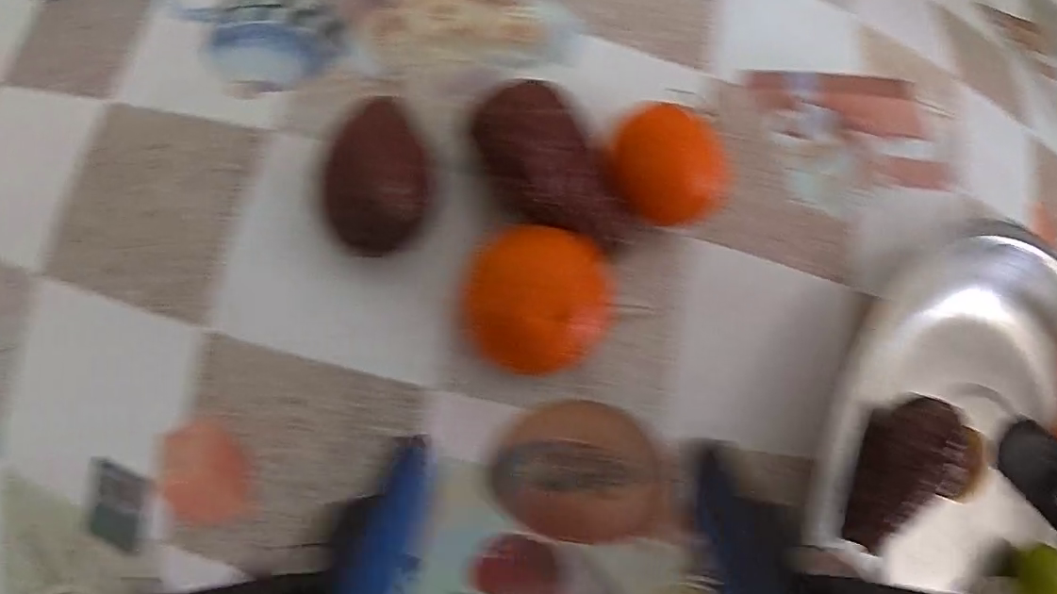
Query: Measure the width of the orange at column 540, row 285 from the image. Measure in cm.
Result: roughly 3.4 centimeters
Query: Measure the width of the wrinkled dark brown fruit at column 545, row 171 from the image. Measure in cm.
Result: roughly 2.7 centimeters
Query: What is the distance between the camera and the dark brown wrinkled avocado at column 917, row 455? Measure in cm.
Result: roughly 14.3 centimeters
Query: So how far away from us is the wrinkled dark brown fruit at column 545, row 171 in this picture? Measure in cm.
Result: roughly 13.5 centimeters
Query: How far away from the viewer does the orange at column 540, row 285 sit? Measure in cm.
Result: roughly 12.7 centimeters
